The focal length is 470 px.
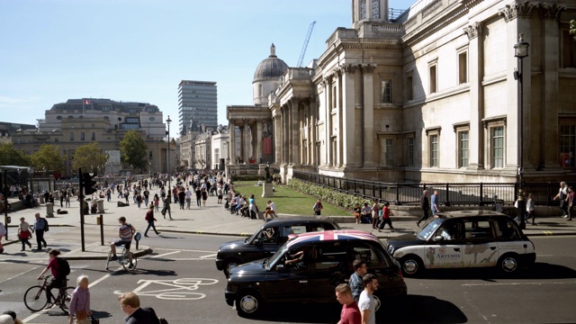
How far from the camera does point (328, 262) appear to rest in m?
9.95

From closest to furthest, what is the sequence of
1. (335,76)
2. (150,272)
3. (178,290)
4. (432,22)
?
1. (178,290)
2. (150,272)
3. (432,22)
4. (335,76)

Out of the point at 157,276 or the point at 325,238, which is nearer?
the point at 325,238

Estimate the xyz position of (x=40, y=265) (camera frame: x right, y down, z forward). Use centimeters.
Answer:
(-873, 366, 1648)

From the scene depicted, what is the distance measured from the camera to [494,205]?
22.1 meters

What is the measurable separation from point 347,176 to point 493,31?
15896 mm

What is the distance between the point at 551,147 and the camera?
80.2ft

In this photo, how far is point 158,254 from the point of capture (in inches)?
719

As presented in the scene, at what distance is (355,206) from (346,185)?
6.73 meters

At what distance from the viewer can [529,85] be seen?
24141mm

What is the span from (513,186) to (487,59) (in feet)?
27.7

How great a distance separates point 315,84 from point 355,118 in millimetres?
18247

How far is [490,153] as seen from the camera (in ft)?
89.5

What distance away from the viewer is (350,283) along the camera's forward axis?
8.07m

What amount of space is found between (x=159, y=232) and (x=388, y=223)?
11733mm

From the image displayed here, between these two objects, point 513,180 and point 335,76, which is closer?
point 513,180

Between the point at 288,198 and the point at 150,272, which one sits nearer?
the point at 150,272

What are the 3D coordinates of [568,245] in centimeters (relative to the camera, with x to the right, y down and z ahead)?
(1018, 302, 1700)

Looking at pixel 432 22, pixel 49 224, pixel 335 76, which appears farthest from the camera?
pixel 335 76

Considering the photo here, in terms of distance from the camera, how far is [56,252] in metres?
11.3

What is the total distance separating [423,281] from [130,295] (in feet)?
28.8

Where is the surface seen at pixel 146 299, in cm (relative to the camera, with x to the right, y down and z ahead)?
(-355, 344, 1173)

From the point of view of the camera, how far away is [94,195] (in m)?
57.7
